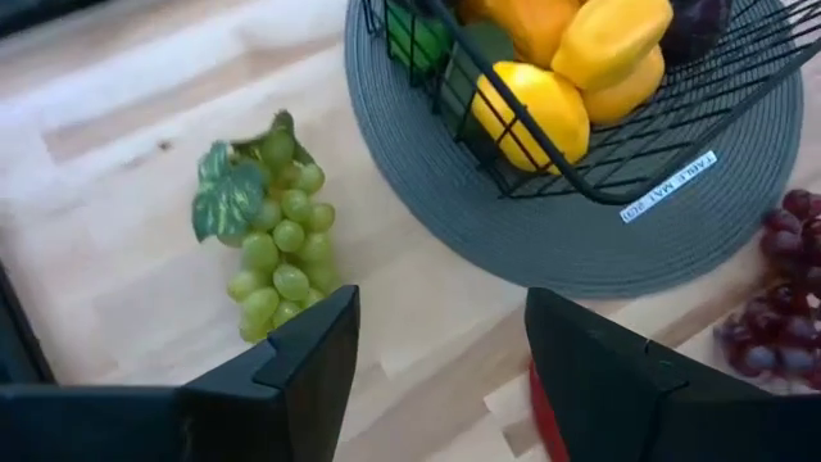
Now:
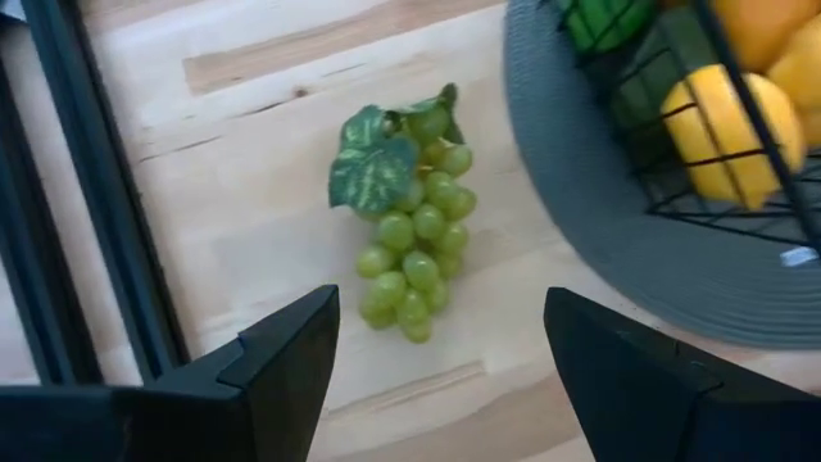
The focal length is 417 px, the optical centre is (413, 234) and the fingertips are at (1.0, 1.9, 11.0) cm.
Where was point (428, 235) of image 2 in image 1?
[290, 248]
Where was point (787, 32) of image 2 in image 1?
[559, 32]
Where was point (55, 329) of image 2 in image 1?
out of view
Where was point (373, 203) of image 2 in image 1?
[231, 227]
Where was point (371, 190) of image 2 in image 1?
[227, 215]
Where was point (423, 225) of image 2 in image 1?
[283, 239]
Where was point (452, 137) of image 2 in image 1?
[301, 159]
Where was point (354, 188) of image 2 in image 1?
[212, 217]
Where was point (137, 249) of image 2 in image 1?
[8, 327]
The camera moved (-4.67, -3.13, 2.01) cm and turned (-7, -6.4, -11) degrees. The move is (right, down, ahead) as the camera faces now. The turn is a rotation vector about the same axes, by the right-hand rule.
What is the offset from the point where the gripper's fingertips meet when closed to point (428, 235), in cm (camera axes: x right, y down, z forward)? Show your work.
In image 1: (290, 248)
Lens distortion: small
With the camera's turn undone = (290, 248) rotated by (7, 6.4, 11) degrees = (343, 179)
Shift in x = 343 − 428 = -85 px
Pixels from centre = 343 − 413 = -70 px
Depth = (focal length × move right − pixels from centre × move ahead) / shift = (417 × (-4.67) − (-70) × 2.01) / (-85) = (-1947.39 − (-140.7)) / (-85) = -1806.69 / (-85) = 21.3 cm
Right of the camera = (x − centre x) × depth / focal length = (428 − 413) × 21.3 / 417 = 0.8 cm
Down from the camera = (y − centre y) × depth / focal length = (235 − 234) × 21.3 / 417 = 0.1 cm
From the fingertips = (right, down, depth) − fingertips = (0.8, 0.1, 21.3) − (1.0, 1.9, 11.0) = (-0.2, -1.8, 10.3) cm
Between the fingers? no
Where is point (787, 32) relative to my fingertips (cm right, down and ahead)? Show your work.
In image 1: (559, 32)
Lens distortion: small
With the camera's turn undone = (559, 32) rotated by (7, 6.4, 11) degrees = (672, -7)
Shift in x = 672 − 787 = -115 px
Pixels from centre = 672 − 413 = 259 px
Depth = (focal length × move right − pixels from centre × move ahead) / shift = (417 × (-4.67) − 259 × 2.01) / (-115) = (-1947.39 − 520.59) / (-115) = -2467.98 / (-115) = 21.5 cm
Right of the camera ≈ 19.5 cm
Down from the camera ≈ -10.5 cm
From the fingertips = (right, down, depth) − fingertips = (19.5, -10.5, 21.5) − (1.0, 1.9, 11.0) = (18.5, -12.4, 10.5) cm
Between the fingers? no
